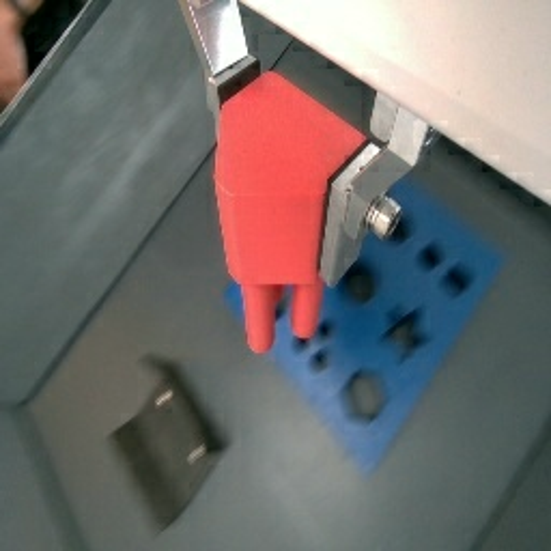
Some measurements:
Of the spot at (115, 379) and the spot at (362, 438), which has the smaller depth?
spot at (362, 438)
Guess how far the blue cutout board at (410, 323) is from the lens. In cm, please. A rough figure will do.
40
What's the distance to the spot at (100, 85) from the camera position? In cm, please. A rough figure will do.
48
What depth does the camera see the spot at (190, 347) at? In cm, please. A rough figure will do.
48
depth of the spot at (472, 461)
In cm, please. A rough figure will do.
37
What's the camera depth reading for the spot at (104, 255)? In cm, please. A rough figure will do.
52
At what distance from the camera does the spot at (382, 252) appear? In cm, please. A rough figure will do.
39
